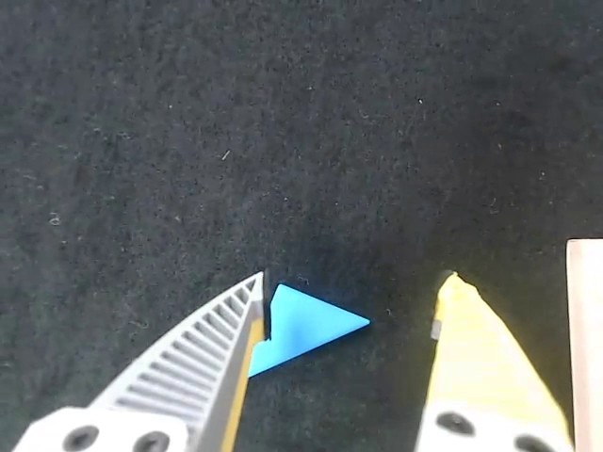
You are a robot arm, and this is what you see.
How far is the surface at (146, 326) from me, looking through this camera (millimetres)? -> 150
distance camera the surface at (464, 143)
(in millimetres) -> 163
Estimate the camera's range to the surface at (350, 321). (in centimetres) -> 15.1
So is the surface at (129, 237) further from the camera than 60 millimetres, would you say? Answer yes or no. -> yes
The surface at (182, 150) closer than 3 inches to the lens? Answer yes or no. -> no
